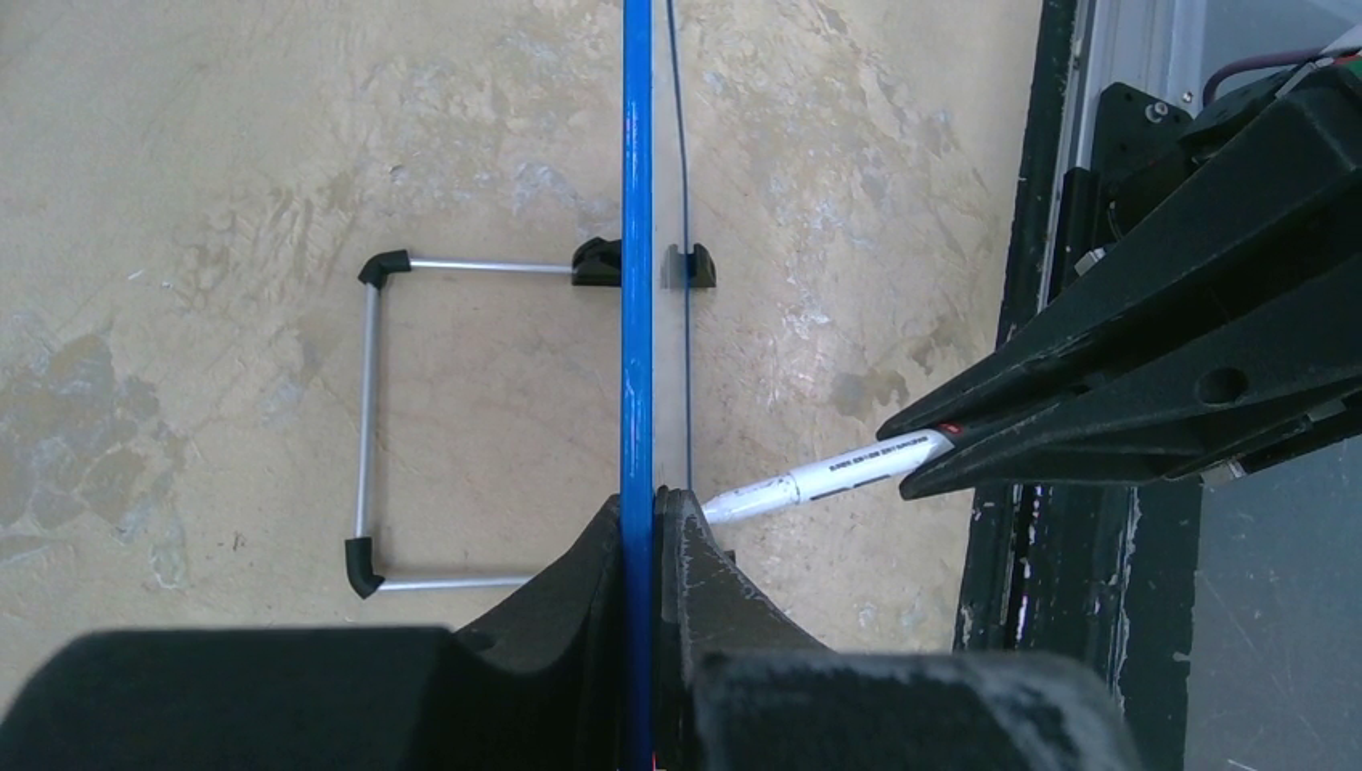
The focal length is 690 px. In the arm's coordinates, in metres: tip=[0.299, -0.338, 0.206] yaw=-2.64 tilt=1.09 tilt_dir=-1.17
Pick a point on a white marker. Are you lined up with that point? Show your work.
White marker: pixel (892, 458)
Going straight down, the gripper lands at: (593, 533)
Error right in the image: about 0.068 m
Error up in the image: about 0.015 m
Image right, in the arm's axes = (cos(yaw), sin(yaw)) = (cos(-2.64), sin(-2.64)) = (-0.877, -0.481)
Image up, in the arm's axes = (-sin(yaw), cos(yaw)) = (0.481, -0.877)
Move = error right * image right + error up * image up = 0.068 * (-0.877, -0.481) + 0.015 * (0.481, -0.877) = (-0.052, -0.046) m
Goal = tip + move = (0.299, -0.338) + (-0.052, -0.046) = (0.247, -0.384) m
Length of the move = sqrt((-0.052)^2 + (-0.046)^2) = 0.069 m
Lined up (within 0.02 m)? 0.069 >= 0.02, so no
